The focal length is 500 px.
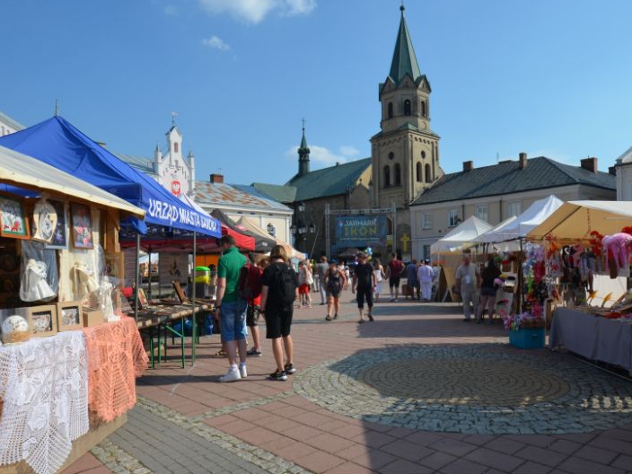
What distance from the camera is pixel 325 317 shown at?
13.5 metres

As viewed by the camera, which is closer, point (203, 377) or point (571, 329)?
point (203, 377)

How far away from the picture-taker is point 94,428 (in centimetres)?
406

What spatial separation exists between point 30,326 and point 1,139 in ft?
13.5

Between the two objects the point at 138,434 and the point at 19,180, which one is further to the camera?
the point at 138,434

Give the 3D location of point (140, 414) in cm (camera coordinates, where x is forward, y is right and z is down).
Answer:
(490, -175, 178)

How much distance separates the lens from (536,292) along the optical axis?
879cm

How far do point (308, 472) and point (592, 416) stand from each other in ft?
9.56

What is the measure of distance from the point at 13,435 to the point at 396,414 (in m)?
3.21

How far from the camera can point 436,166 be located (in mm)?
52259

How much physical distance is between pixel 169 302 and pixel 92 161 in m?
3.30

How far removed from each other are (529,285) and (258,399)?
231 inches

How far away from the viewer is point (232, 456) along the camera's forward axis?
3802mm

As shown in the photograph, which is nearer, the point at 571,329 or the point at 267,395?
the point at 267,395

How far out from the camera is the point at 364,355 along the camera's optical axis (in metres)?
7.80

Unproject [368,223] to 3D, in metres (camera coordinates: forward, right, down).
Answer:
(47.23, 4.99, -1.18)

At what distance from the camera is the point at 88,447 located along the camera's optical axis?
13.0ft

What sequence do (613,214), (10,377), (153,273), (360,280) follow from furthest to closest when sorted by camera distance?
(153,273) > (360,280) > (613,214) > (10,377)

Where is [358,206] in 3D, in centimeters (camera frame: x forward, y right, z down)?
(5966, 511, -353)

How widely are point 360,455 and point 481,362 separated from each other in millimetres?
3944

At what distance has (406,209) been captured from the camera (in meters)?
49.2

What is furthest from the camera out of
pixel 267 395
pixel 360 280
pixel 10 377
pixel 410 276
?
pixel 410 276

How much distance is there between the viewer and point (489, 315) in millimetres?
12574
